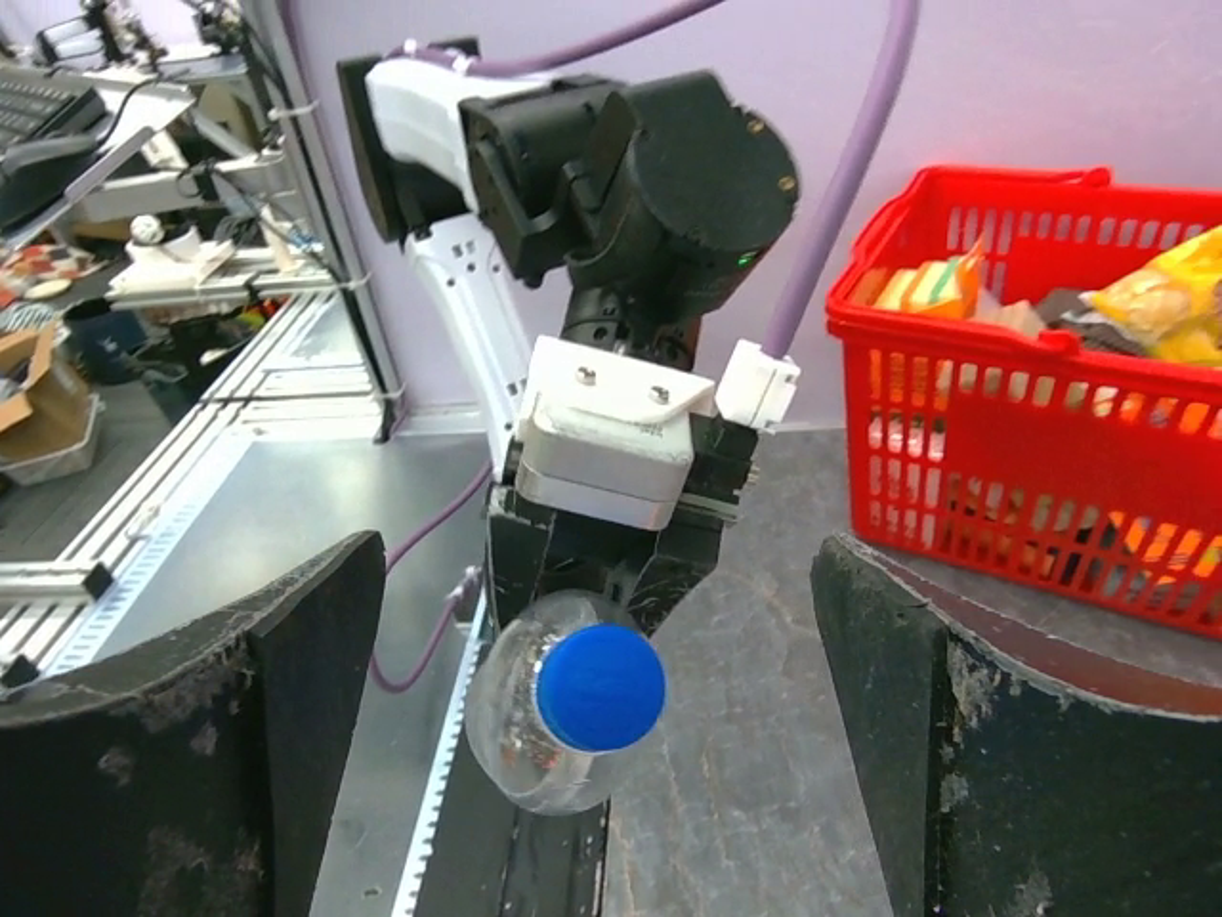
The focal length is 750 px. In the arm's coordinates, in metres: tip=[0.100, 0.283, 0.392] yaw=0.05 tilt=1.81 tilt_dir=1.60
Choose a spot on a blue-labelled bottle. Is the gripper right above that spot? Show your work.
Blue-labelled bottle: pixel (566, 696)
Where the gripper would land: (617, 688)
Gap right in the image ≈ -0.012 m
Gap up in the image ≈ -0.001 m
Image right, in the arm's axes = (cos(yaw), sin(yaw)) = (cos(0.05), sin(0.05)) = (0.999, 0.050)
Image up, in the arm's axes = (-sin(yaw), cos(yaw)) = (-0.050, 0.999)
Move = gap right · image right + gap up · image up = -0.012 · (0.999, 0.050) + (-0.001) · (-0.050, 0.999) = (-0.012, -0.002) m
Goal = tip + move = (0.100, 0.283) + (-0.012, -0.002) = (0.088, 0.281) m
Distance to move = √((-0.012)² + (-0.002)²) = 0.012 m
Lined up (within 0.02 m)? 0.012 < 0.02, so yes
